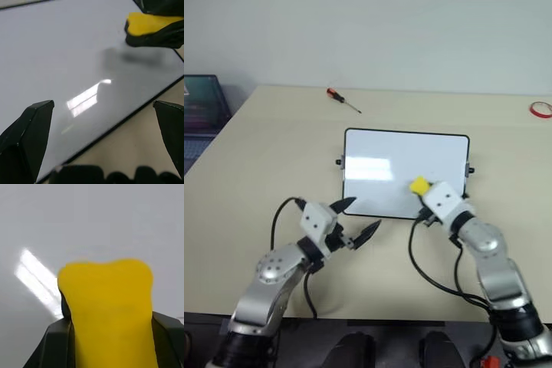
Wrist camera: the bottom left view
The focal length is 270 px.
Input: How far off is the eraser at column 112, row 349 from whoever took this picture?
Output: Approx. 8.7 centimeters
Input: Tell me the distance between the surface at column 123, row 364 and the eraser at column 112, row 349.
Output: Approx. 0.6 centimeters
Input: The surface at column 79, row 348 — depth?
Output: Approx. 8.7 centimeters
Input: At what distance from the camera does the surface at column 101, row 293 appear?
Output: Approx. 9.8 centimeters
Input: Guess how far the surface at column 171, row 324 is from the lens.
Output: Approx. 8.6 centimeters
